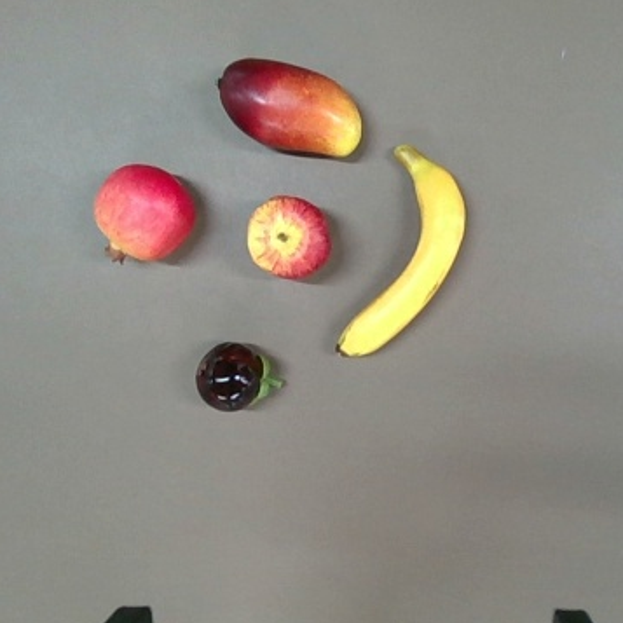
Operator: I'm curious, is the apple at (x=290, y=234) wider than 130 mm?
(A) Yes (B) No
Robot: B
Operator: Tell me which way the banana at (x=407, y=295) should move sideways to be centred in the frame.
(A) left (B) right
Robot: A
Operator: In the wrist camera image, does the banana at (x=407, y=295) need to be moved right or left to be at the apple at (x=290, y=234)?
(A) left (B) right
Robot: A
